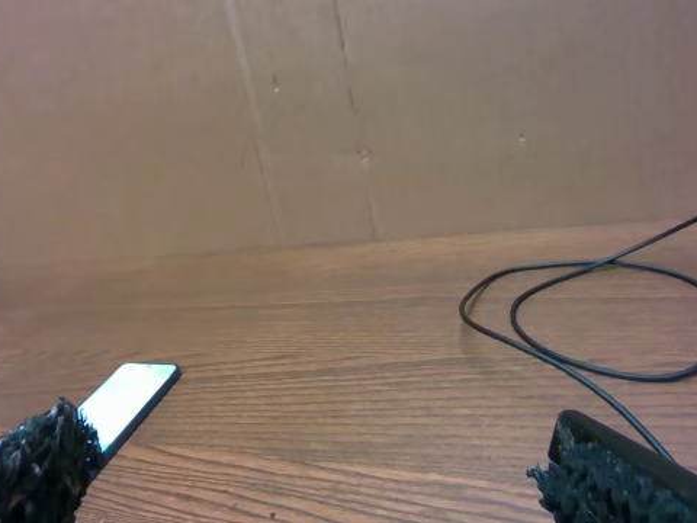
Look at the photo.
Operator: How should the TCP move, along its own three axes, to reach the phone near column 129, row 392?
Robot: 184 mm left; 225 mm down; 275 mm forward
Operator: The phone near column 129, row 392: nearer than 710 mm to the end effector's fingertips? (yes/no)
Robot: yes
